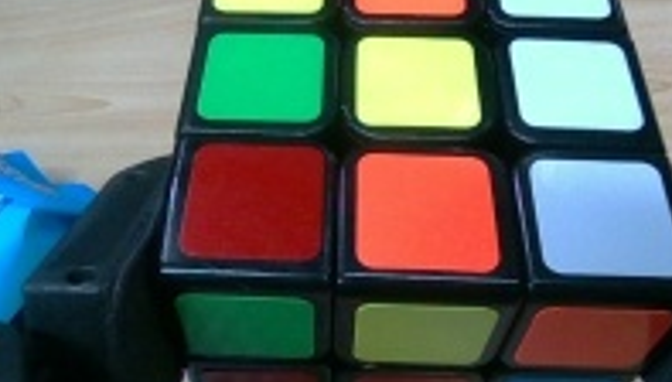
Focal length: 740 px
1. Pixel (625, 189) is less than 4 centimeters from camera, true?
no
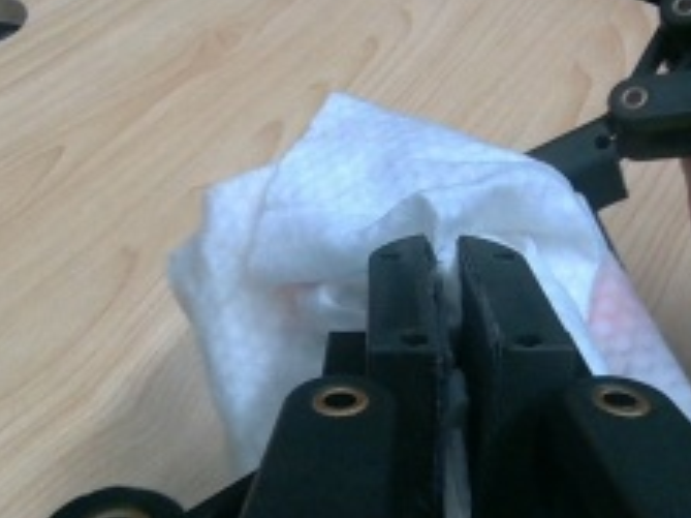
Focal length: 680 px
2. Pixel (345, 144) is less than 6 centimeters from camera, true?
no
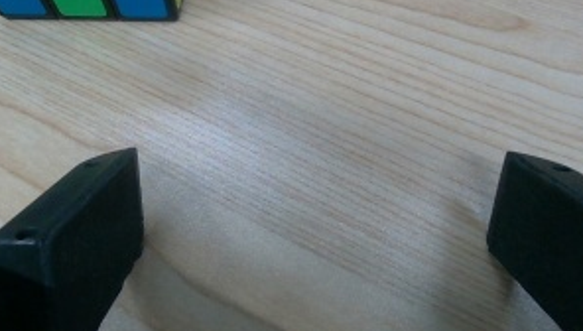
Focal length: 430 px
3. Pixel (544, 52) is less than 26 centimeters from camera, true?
yes
